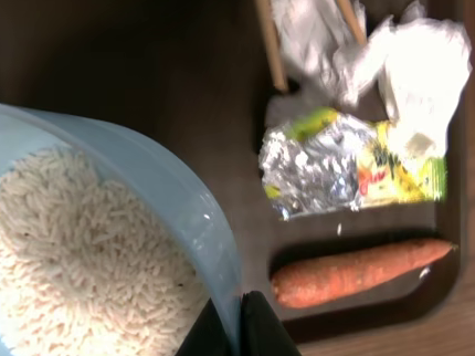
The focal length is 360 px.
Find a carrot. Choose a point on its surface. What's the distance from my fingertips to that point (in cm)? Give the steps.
Where the fingertips would meet: pixel (229, 309), depth ≈ 9.5 cm
Carrot: pixel (313, 281), depth ≈ 21.0 cm
Forward = object depth - fingertip depth = 21.0 - 9.5 = 11.5 cm
Right of the fingertips ≈ 4.7 cm
Down from the fingertips ≈ 2.4 cm
Total distance = √(forward² + right² + down²) = √(11.5² + 4.7² + 2.4²) = 12.7 cm
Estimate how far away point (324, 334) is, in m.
0.23
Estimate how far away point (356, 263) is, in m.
0.22
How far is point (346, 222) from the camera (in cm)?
24.1
